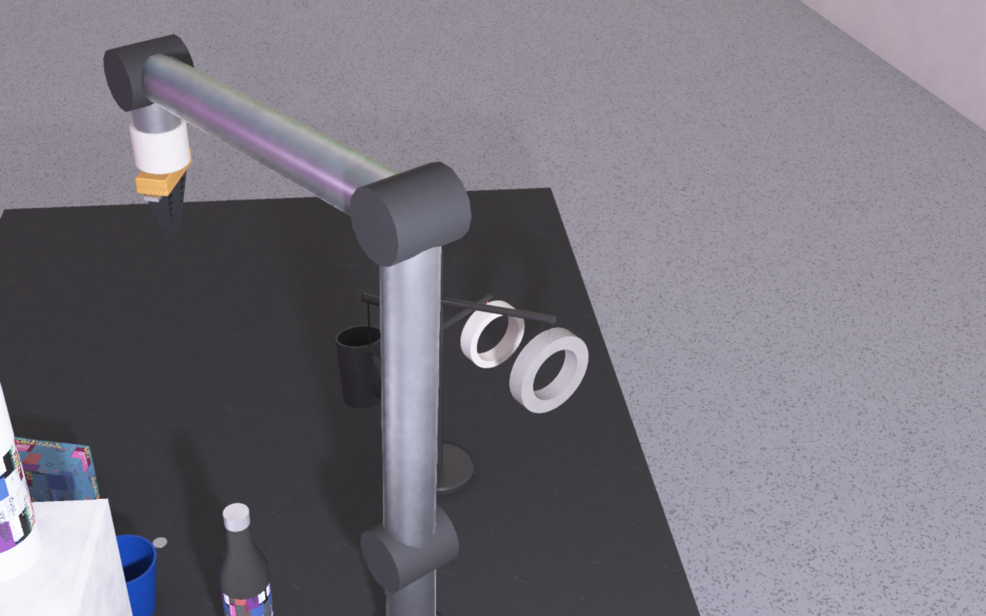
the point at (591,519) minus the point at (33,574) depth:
0.46 meters
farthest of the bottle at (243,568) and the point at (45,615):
The bottle at (243,568)
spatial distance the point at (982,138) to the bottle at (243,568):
3.86 meters
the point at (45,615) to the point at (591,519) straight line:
0.79 meters
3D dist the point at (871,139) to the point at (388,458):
3.59 meters
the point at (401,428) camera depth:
1.27 meters
